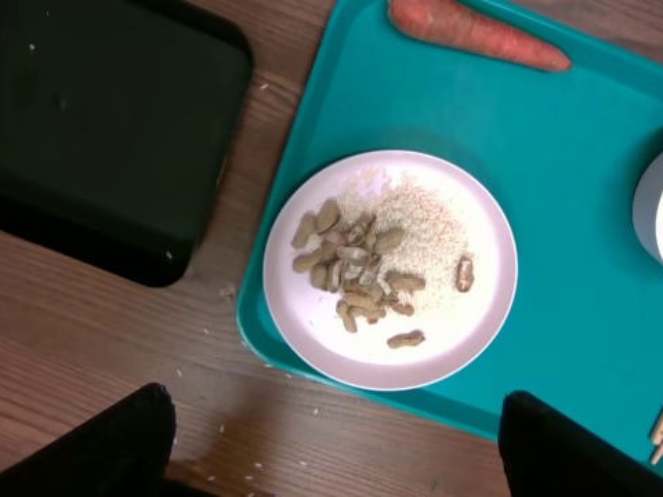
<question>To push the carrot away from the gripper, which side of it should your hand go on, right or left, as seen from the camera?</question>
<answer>left</answer>
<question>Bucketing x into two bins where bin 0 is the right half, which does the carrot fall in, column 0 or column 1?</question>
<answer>column 0</answer>
